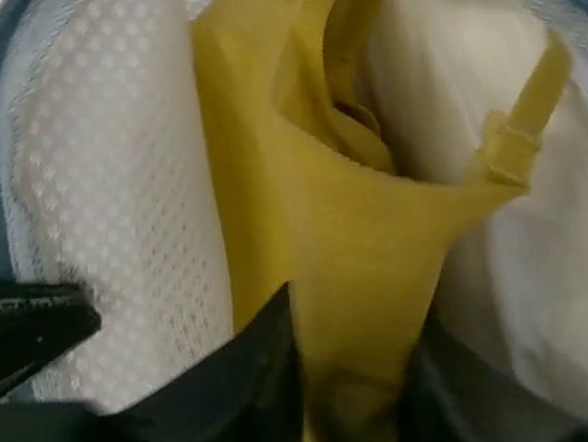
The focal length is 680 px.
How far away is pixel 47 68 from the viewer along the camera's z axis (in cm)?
13.5

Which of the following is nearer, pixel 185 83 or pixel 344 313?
pixel 344 313

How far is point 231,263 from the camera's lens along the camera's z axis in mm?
160

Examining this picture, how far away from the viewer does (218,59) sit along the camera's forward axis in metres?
0.143

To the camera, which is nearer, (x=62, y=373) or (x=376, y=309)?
(x=376, y=309)

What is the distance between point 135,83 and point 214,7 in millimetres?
23

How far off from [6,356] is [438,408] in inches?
3.99

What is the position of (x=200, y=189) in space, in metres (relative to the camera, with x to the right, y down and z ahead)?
(-0.020, -0.007, 0.153)

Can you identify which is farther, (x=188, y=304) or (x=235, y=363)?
(x=188, y=304)

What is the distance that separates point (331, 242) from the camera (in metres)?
0.110

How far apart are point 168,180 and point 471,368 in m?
0.081

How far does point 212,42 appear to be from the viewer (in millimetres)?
142

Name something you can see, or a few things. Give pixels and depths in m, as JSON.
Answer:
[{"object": "yellow bra", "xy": [306, 225], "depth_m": 0.111}]

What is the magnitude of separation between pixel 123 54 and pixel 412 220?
0.068 metres

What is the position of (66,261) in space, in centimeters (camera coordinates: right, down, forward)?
(-4.9, 0.9, 15.3)

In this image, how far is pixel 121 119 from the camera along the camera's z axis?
142 mm

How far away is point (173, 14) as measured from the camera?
13.6 cm

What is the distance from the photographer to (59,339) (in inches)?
6.00
